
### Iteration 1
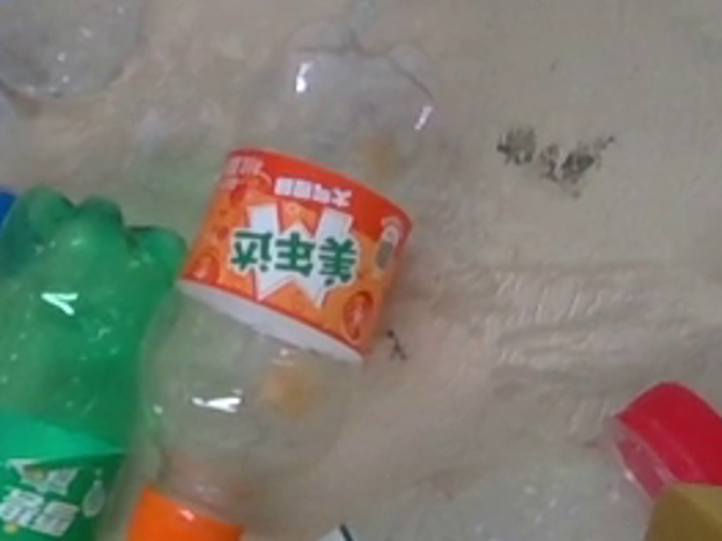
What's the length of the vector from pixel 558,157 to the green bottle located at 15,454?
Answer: 18.3 centimetres
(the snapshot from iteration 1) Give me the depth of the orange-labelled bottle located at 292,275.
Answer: 28.9 centimetres

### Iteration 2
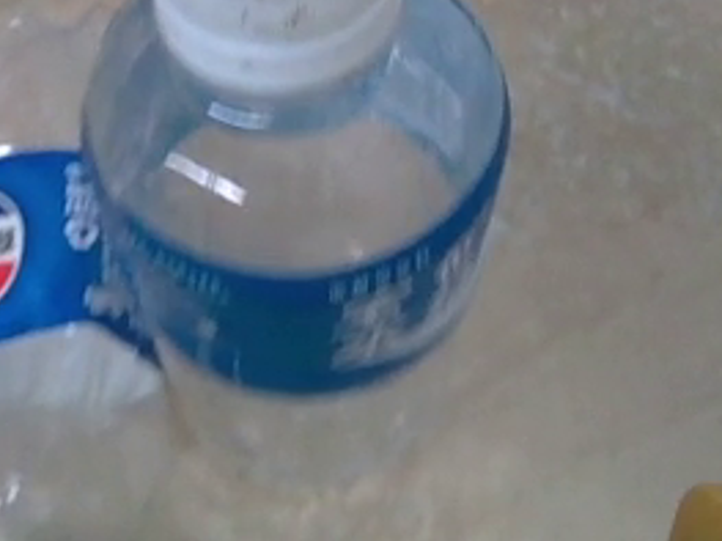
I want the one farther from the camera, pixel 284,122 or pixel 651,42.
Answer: pixel 651,42
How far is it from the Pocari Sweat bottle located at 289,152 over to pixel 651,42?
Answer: 19.0 centimetres
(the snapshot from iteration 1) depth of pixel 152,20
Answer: 39.8 centimetres

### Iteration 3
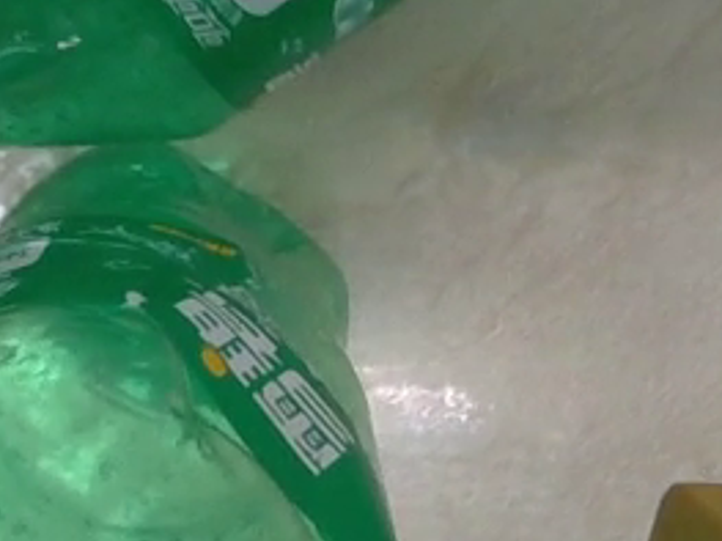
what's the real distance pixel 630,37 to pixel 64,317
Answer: 13.1 centimetres

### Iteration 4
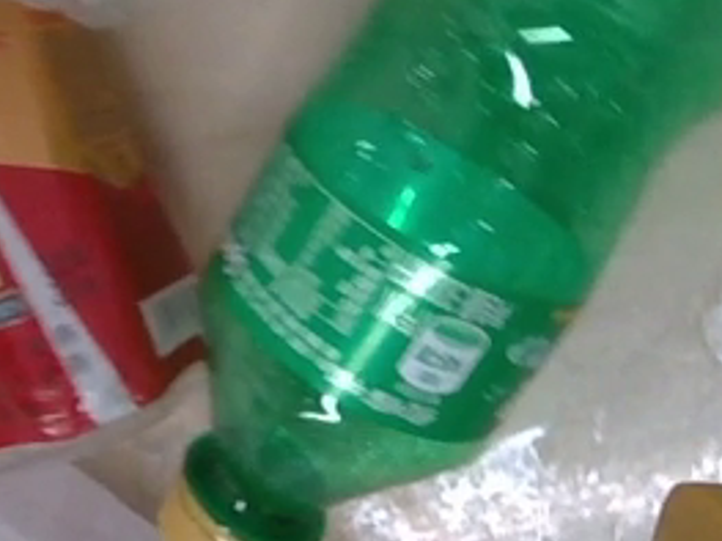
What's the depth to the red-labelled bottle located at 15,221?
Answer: 20.3 centimetres
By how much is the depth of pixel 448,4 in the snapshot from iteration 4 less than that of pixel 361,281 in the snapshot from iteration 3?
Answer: 2.9 centimetres
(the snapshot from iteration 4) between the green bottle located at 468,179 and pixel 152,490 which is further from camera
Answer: pixel 152,490
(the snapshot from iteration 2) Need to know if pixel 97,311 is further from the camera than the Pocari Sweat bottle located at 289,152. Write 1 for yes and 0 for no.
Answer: 1
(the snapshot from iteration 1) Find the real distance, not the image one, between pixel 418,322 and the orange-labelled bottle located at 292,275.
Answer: 6.1 centimetres
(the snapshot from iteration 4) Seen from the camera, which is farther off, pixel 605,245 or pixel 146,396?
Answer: pixel 146,396
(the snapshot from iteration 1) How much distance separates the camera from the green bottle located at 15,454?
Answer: 29.7 centimetres
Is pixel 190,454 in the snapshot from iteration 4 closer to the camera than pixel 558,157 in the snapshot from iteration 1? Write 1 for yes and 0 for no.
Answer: 1
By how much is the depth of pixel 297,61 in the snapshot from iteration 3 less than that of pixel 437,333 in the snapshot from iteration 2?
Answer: 3.6 centimetres
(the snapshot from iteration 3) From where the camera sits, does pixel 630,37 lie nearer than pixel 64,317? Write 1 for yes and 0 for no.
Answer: 0
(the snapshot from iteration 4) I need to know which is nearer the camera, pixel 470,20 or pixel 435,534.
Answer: pixel 470,20
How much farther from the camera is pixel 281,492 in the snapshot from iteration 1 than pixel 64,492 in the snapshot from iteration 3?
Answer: 25.2 centimetres
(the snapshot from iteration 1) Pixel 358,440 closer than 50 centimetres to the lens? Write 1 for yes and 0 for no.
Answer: 1
